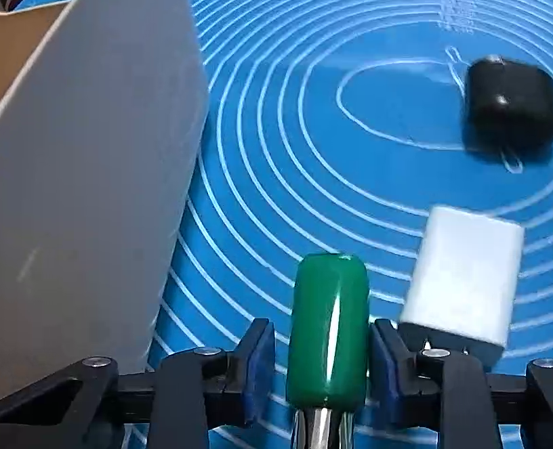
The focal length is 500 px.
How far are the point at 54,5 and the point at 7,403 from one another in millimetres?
210

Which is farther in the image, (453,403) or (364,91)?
(364,91)

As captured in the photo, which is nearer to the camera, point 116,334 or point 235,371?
point 235,371

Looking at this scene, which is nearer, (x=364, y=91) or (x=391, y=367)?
(x=391, y=367)

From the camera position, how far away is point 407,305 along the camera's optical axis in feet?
0.485

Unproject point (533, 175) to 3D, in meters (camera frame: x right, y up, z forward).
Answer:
(0.109, 0.021, 0.197)

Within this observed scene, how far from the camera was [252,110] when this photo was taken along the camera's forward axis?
24.2 centimetres

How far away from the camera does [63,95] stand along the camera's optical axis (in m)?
0.103

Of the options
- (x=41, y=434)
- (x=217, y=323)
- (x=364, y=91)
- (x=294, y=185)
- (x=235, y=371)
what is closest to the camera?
(x=41, y=434)

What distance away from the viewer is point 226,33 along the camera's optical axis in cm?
28.3

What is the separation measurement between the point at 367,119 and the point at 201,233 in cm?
9.1

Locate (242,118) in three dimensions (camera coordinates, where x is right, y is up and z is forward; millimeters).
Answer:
(-16, 50, 239)

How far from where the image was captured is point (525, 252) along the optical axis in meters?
0.178

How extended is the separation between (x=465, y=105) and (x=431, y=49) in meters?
0.058

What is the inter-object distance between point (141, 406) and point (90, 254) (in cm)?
4.9

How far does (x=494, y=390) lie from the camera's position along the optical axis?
0.084 metres

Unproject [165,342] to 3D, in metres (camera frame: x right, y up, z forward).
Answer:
(-0.041, -0.043, 0.181)

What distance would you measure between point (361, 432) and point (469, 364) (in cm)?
7.7

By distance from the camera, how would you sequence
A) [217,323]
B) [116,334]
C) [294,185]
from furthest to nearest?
[294,185]
[217,323]
[116,334]

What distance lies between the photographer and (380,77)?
0.243m

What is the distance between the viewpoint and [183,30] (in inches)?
7.30

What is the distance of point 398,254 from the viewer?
0.187 meters

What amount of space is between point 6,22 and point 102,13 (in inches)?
6.46
